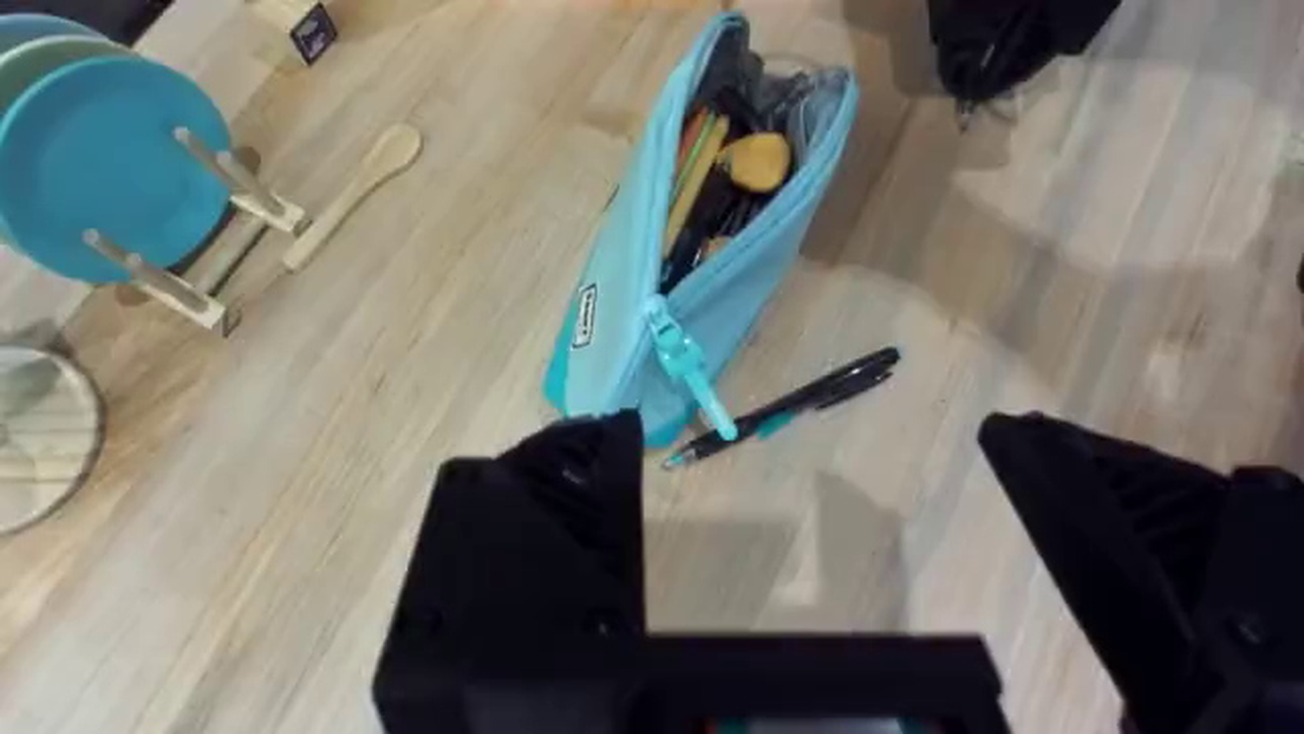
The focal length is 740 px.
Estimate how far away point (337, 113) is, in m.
0.46
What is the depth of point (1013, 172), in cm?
45.5
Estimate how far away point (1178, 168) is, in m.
0.46
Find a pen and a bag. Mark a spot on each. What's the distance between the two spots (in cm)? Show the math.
Pen: at (785, 408), depth ≈ 40.4 cm
Bag: at (701, 225), depth ≈ 40.4 cm
Gap across the image ≈ 11.0 cm
Depth gap = 40.4 - 40.4 = 0.0 cm
Total distance = sqrt(gap across the image^2 + depth gap^2) = sqrt(11.0^2 + 0.0^2) = 11.0 cm
